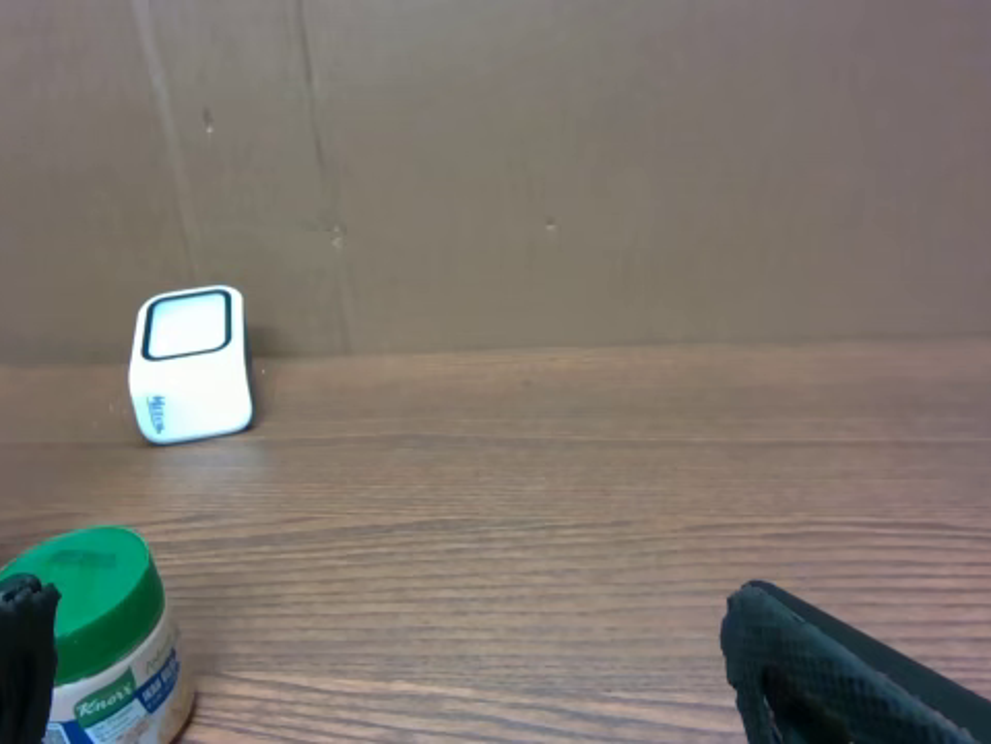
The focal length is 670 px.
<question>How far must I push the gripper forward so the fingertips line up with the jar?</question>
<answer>10.8 cm</answer>
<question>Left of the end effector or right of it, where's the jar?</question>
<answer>left</answer>
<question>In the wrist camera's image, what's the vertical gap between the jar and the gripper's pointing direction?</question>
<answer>down: 15.0 cm</answer>
